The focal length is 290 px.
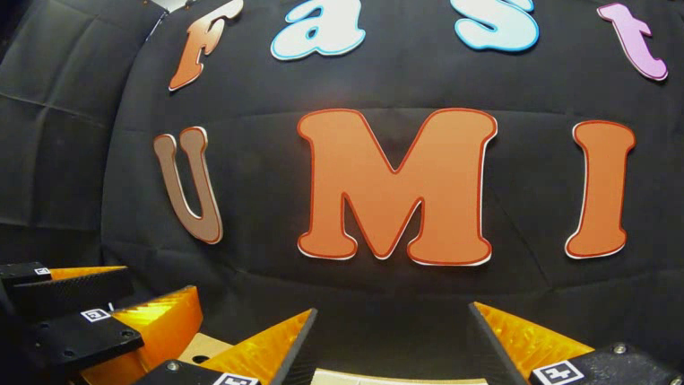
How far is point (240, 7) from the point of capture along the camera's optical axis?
556 millimetres

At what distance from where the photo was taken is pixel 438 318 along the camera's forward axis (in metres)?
0.450

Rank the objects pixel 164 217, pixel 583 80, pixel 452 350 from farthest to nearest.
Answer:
pixel 164 217
pixel 452 350
pixel 583 80

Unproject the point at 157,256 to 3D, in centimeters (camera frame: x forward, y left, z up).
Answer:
(68.2, 54.3, -20.6)

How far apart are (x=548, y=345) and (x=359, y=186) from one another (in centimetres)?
39.8

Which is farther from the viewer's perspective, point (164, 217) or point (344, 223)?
point (164, 217)

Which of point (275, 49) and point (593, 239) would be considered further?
point (275, 49)

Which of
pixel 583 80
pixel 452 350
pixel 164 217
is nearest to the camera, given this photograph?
pixel 583 80

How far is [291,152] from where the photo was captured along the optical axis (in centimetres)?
50.1

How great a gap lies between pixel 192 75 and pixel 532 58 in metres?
0.743

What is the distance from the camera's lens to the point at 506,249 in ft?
1.292

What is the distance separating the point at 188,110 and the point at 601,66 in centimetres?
88.2

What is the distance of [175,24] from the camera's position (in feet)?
2.092

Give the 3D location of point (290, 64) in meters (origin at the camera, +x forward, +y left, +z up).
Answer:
(0.505, 0.110, 0.283)

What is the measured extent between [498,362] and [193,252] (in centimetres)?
72.1

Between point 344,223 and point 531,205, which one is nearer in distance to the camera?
point 531,205

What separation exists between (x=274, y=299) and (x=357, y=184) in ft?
1.098

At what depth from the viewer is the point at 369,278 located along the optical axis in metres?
0.483

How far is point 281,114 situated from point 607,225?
2.062 feet

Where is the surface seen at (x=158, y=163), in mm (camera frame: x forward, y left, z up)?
(631, 485, 81)

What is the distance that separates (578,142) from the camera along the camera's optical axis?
333 mm

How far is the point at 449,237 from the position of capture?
421mm

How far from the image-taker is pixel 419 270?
449mm
